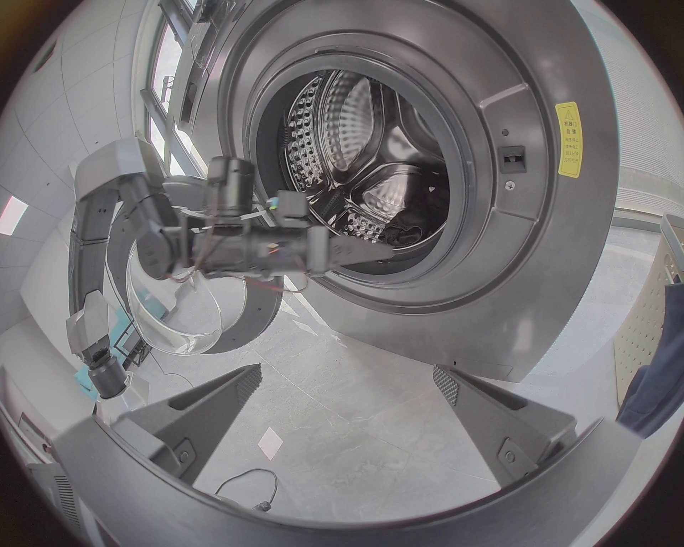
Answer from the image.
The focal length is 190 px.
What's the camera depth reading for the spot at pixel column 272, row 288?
Approx. 396 mm
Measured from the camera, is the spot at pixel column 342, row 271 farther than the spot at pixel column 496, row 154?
Yes
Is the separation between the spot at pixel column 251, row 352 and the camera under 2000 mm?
Yes
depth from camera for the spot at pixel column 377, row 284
Approx. 304 mm
